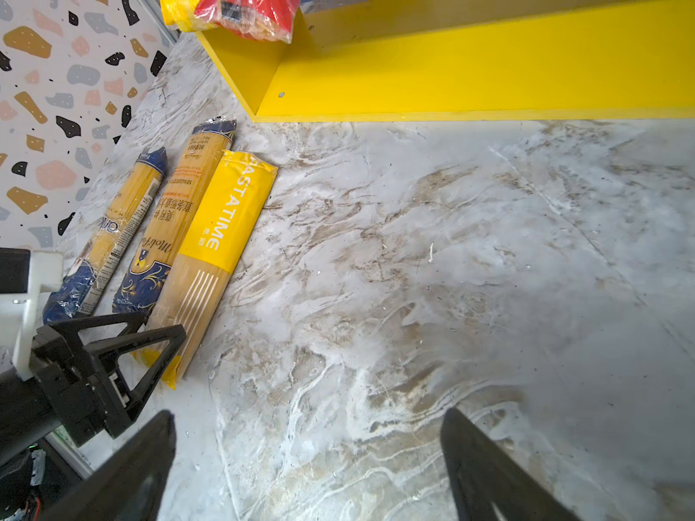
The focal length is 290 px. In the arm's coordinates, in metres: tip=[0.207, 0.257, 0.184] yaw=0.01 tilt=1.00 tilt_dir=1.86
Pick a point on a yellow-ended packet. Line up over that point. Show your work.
Yellow-ended packet: at (220, 229)
Going straight down, the gripper lands at: (390, 418)
Error right in the image ~ -0.165 m
Error up in the image ~ 0.187 m
Image right, in the arm's axes = (cos(yaw), sin(yaw)) = (cos(0.01), sin(0.01)) = (1.000, 0.010)
Image up, in the arm's axes = (-sin(yaw), cos(yaw)) = (-0.010, 1.000)
Move = error right * image right + error up * image up = -0.165 * (1.000, 0.010) + 0.187 * (-0.010, 1.000) = (-0.167, 0.185) m
Goal = tip + move = (0.207, 0.257) + (-0.167, 0.185) = (0.040, 0.442) m
Length of the move = sqrt((-0.167)**2 + 0.185**2) = 0.249 m
Already lined up (within 0.02 m)? 0.249 >= 0.02, so no
